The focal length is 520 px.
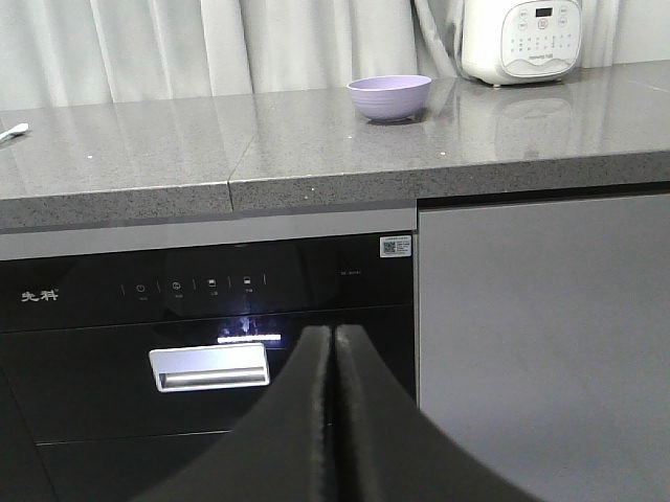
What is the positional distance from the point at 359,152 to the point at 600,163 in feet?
0.95

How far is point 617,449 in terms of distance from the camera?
0.84 meters

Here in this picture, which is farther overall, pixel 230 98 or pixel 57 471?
pixel 230 98

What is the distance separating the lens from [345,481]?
0.287 feet

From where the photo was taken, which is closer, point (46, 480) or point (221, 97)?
point (46, 480)

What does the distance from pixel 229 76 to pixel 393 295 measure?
0.73 m

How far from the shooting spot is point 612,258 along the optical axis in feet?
2.25

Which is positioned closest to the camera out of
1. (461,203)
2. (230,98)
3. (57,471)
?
(461,203)

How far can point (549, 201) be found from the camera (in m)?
0.65

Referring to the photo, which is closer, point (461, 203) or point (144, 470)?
point (461, 203)

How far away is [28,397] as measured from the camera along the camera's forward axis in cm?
78.8

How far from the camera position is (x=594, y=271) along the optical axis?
2.278ft

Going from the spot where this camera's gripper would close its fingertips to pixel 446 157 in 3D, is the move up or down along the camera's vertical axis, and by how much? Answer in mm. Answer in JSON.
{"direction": "up", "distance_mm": 128}

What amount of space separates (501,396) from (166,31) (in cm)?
99.9

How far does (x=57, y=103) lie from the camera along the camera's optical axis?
4.075 feet

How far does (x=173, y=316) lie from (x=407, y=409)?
691mm

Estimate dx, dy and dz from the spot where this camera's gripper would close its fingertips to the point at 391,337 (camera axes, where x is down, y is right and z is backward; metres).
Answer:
(0.114, 0.080, -0.626)

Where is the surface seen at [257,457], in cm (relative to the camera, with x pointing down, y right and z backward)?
(2.9, -1.0, -6.9)

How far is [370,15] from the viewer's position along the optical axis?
116.6 cm

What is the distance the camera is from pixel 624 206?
2.143ft

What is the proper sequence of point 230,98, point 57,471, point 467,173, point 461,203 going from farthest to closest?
point 230,98 > point 57,471 > point 461,203 > point 467,173

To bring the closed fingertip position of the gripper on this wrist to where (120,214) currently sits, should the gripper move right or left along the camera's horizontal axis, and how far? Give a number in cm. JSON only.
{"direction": "left", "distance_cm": 26.0}

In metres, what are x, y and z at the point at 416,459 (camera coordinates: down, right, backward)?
(0.029, 0.011, -0.070)

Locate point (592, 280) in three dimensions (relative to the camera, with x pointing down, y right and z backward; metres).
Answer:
(0.060, 0.341, -0.701)

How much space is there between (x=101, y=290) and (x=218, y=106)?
523 millimetres

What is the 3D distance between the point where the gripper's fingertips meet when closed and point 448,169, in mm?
529

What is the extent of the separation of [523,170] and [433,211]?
0.12 m
